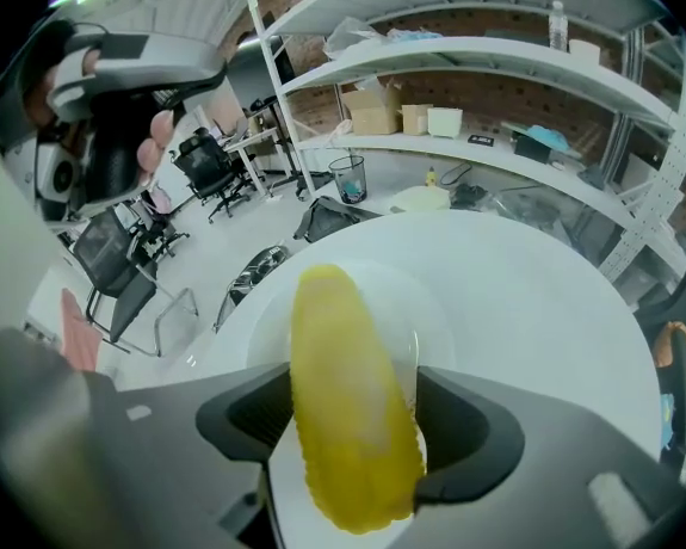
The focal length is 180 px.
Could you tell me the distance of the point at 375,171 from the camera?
4.694 ft

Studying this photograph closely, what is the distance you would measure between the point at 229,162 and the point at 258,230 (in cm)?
129.4

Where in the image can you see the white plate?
[432, 321]

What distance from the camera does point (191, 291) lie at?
1370 millimetres

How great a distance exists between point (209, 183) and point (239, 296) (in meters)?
1.97

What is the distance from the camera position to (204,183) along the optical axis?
6.289 feet

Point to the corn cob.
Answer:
[334, 334]

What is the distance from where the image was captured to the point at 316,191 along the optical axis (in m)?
1.43

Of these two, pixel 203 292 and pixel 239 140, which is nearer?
pixel 203 292

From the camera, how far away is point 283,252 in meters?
1.15

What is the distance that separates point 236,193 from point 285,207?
125.4cm

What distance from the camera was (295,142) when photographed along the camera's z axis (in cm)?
114.1

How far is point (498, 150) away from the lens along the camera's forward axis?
0.47 meters

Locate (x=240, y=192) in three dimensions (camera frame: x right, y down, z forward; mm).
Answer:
(-1647, -1302, 2555)

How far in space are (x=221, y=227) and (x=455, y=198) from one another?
95.20 inches

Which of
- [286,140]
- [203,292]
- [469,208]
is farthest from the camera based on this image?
[286,140]

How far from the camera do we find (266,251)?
117.8 centimetres

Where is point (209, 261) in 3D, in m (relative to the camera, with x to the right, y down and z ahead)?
(-1.333, -0.129, 1.584)

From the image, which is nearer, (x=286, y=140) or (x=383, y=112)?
(x=383, y=112)
